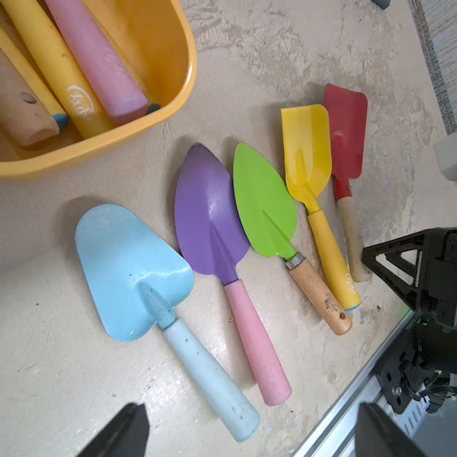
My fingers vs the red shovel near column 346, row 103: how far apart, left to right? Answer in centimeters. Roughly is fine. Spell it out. Eleven centimetres to the right
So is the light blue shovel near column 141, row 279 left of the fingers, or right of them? Left
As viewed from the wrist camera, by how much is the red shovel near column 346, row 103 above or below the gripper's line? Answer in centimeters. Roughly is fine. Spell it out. Eight centimetres up
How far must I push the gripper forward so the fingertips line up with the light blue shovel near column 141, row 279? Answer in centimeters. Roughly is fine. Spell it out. Twelve centimetres
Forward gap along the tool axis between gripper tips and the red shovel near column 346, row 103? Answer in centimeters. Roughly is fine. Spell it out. Thirty-one centimetres
